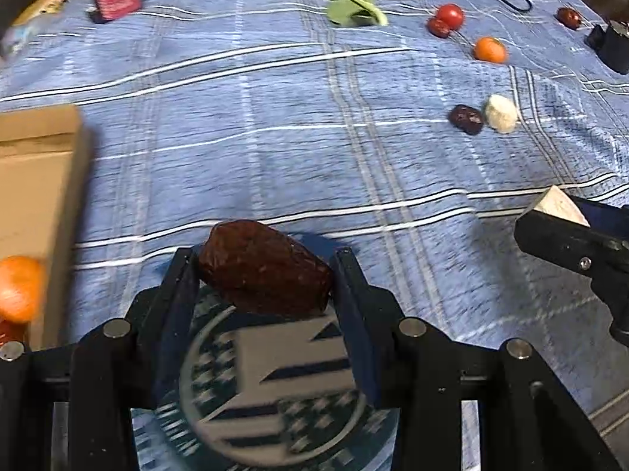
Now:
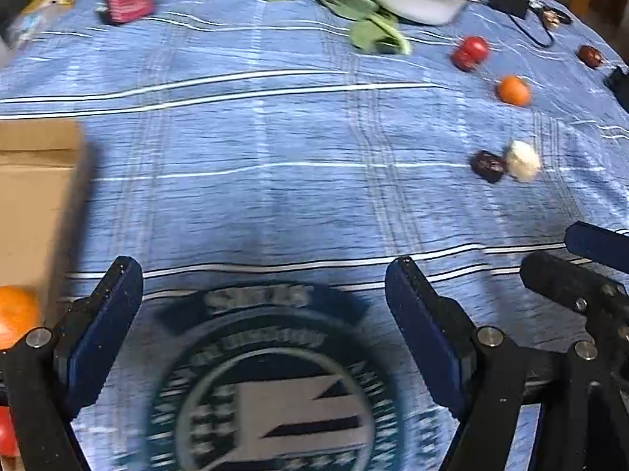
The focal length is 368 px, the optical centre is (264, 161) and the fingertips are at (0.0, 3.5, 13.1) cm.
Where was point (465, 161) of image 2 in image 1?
[444, 117]
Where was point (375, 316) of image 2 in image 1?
[363, 260]
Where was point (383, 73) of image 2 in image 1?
[360, 43]
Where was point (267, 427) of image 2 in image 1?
[266, 371]
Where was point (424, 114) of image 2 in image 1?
[401, 77]
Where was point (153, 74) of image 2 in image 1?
[143, 61]
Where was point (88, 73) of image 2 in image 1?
[82, 66]
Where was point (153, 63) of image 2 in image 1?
[143, 51]
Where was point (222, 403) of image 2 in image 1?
[222, 350]
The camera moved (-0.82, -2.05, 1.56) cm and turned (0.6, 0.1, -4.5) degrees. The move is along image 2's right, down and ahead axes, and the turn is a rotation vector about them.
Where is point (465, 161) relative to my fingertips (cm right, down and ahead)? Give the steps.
Same point in image 1: (444, 117)
Lens distortion: too large to triangulate
Depth: about 23.9 cm
Right of the camera: about 14.6 cm
Down from the camera: about 0.0 cm
From the fingertips = (right, down, depth) - fingertips = (14.6, 0.0, 23.9) - (0.0, 3.5, 13.1) = (14.6, -3.5, 10.8) cm
Between the fingers? no
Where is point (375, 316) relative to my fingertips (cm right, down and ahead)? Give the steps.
Same point in image 1: (363, 260)
Lens distortion: too large to triangulate
Depth: about 16.7 cm
Right of the camera: about 5.6 cm
Down from the camera: about 7.8 cm
From the fingertips = (right, down, depth) - fingertips = (5.6, 7.8, 16.7) - (0.0, 3.5, 13.1) = (5.6, 4.3, 3.6) cm
Between the fingers? no
